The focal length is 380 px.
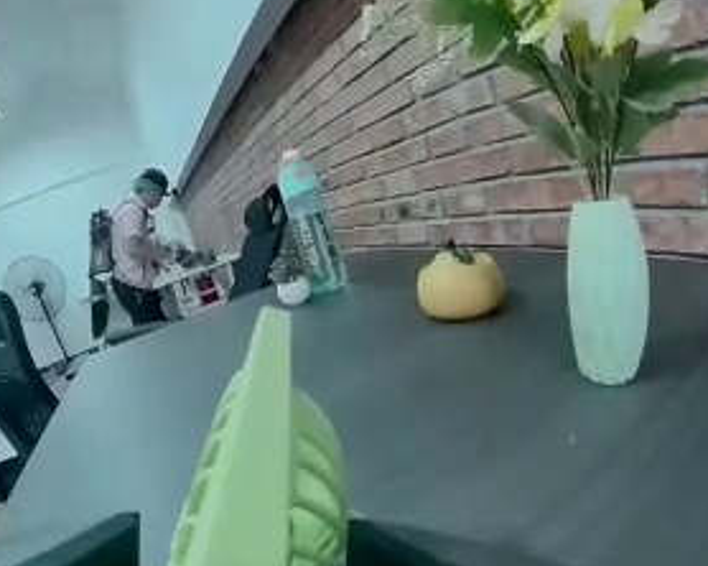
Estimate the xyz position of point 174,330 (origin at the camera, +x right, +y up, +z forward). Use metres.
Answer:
(-0.392, -0.100, 0.780)

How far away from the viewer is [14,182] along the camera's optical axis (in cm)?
316.0

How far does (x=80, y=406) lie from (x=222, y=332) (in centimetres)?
27.5

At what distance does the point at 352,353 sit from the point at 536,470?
0.824ft

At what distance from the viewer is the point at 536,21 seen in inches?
6.90

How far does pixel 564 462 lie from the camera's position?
0.688ft

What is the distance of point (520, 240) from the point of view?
688 mm

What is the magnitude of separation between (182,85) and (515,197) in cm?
173.7

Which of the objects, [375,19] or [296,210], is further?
[296,210]

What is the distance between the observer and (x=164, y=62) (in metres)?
1.864

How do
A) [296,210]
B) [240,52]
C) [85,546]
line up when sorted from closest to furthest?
[85,546]
[296,210]
[240,52]

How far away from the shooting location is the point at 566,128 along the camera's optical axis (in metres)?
0.231

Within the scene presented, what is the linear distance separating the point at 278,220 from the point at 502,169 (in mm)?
832

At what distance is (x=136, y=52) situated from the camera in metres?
2.485

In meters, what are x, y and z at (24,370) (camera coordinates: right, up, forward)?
(-1.016, -0.259, 0.894)

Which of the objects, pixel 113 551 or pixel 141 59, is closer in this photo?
pixel 113 551

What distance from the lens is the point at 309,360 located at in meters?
0.442
